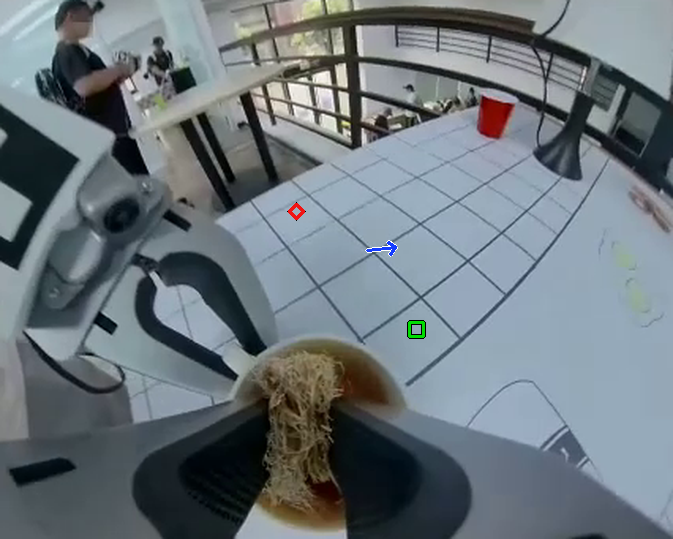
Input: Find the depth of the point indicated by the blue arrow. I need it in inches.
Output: Estimated at 10.2 inches.
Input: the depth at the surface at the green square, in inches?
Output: Depth: 8.1 inches.
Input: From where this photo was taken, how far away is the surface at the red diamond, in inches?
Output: Roughly 12.3 inches from the viewpoint.
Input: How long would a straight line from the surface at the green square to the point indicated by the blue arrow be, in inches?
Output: Roughly 3.7 inches in a straight line.
